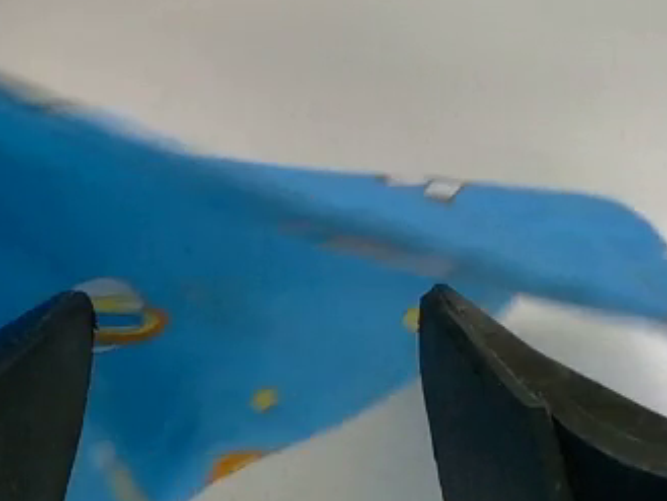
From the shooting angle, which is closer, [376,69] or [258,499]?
[258,499]

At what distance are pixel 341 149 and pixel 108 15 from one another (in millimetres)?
271

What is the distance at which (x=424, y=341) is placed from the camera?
5.83 inches

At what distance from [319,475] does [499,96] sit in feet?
0.833

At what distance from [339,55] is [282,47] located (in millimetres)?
48

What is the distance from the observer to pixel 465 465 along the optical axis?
116 mm

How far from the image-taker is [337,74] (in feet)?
1.813

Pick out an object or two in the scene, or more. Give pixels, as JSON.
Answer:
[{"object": "blurred placemat", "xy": [37, 258]}]

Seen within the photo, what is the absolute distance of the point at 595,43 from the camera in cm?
48.8

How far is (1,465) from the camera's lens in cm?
10.2

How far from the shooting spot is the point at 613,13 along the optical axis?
49.0cm

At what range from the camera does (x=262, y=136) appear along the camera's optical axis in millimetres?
560

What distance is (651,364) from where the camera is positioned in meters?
0.424

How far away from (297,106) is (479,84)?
127mm

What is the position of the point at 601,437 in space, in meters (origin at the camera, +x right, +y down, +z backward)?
(0.026, 0.018, -0.082)

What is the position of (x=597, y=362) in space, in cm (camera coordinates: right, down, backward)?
(13.8, 5.8, -43.5)

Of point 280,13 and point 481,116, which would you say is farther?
point 280,13
